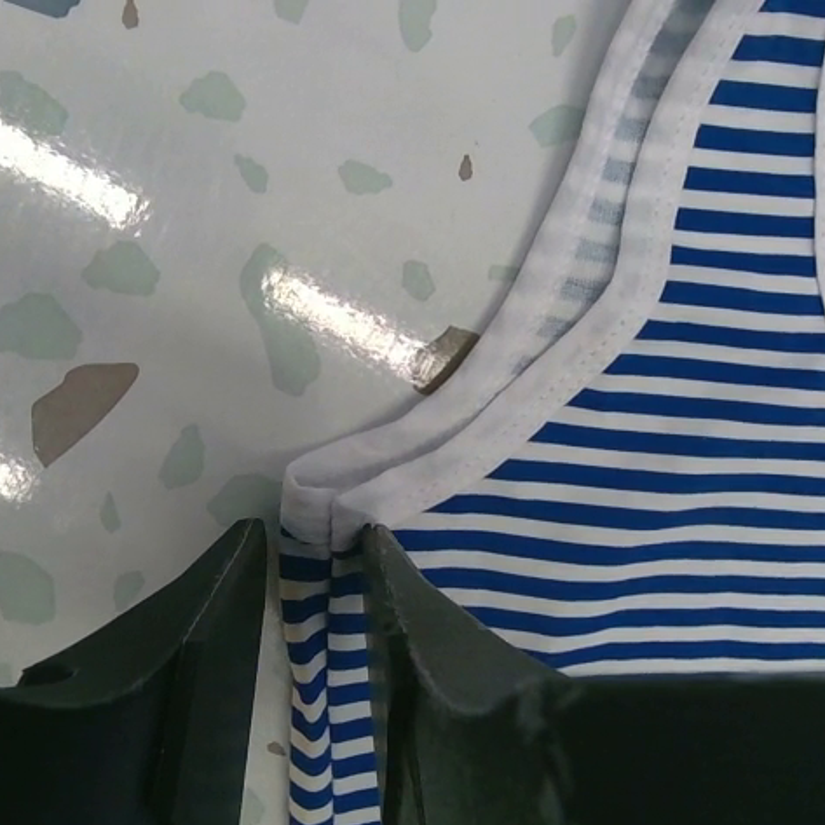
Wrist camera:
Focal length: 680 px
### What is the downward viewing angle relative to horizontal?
70°.

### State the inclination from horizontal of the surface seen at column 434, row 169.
0°.

